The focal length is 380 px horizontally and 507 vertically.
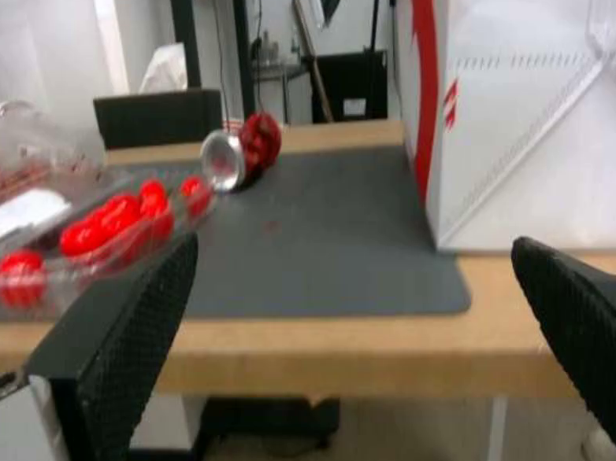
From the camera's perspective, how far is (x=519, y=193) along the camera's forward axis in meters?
0.247

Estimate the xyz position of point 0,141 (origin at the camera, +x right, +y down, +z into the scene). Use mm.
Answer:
(-438, -96, 554)

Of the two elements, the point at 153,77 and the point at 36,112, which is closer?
the point at 36,112

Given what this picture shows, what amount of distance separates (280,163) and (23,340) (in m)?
0.363

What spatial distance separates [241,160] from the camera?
430 mm

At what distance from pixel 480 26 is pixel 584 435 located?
48.29 inches

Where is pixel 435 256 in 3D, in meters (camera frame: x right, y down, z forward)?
(0.090, 0.014, 0.266)

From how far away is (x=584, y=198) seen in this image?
0.242m

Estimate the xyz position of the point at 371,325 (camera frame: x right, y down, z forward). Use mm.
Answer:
(35, 39, 209)

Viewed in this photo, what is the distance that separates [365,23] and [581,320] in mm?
2739

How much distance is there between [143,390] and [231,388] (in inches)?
4.89

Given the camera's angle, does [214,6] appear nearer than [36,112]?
No

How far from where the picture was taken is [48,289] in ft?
0.778

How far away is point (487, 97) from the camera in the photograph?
235mm

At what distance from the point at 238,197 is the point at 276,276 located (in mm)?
178

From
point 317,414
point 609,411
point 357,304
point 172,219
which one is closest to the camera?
point 609,411

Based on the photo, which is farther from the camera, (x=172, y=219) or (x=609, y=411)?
(x=172, y=219)

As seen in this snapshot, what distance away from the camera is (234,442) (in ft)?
3.980

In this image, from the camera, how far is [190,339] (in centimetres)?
21.9

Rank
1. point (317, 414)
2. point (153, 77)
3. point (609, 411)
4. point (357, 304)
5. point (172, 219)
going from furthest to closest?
point (317, 414)
point (153, 77)
point (172, 219)
point (357, 304)
point (609, 411)

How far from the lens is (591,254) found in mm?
249

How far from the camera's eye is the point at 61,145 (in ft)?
1.778

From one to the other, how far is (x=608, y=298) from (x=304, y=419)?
46.00 inches
